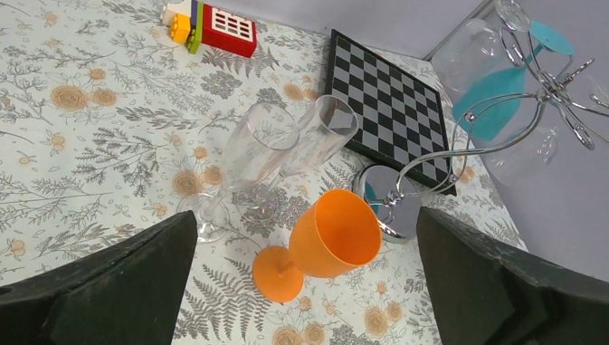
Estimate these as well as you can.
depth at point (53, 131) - 18 inches.
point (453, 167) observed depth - 34 inches.
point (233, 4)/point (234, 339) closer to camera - Point (234, 339).
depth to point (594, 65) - 30 inches.
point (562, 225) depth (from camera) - 32 inches.
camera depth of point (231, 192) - 21 inches.
